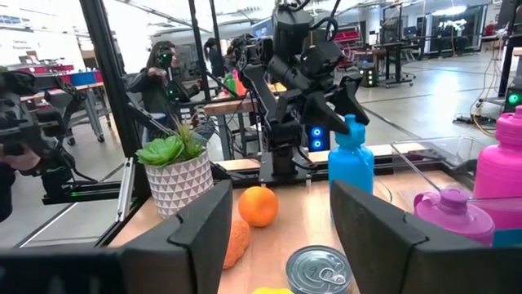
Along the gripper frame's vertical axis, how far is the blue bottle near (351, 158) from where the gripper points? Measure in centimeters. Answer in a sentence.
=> The up/down offset of the blue bottle near (351, 158) from the tool axis, in gripper coordinates, is 10.9 cm down.
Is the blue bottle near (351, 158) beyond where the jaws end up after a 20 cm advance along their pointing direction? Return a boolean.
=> True
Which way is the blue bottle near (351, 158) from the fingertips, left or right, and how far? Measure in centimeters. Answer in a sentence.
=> For the fingers to line up with the blue bottle near (351, 158), the hand should shift 13.1 cm right.
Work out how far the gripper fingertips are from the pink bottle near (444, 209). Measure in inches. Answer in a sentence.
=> The pink bottle near (444, 209) sits 5.7 in from the gripper's fingertips.
